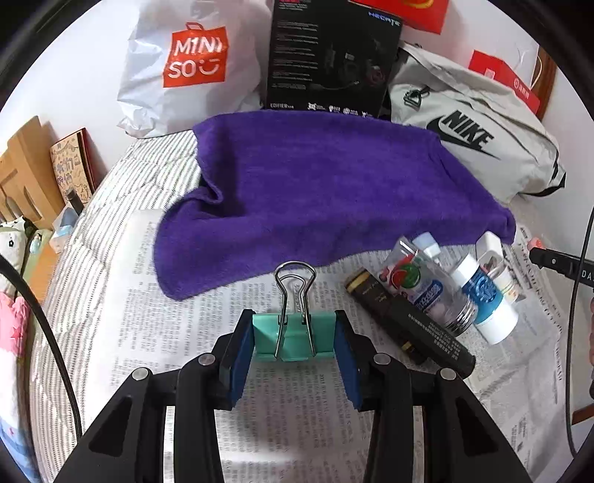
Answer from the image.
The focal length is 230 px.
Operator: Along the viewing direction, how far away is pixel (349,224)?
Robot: about 0.148 m
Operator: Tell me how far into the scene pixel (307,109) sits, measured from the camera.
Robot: about 0.339 m
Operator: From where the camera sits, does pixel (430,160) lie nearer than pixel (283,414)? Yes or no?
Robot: no
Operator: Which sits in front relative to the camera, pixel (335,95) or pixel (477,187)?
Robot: pixel (477,187)
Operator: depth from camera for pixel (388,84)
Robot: about 0.310 m
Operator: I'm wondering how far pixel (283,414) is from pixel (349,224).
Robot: about 0.124 m
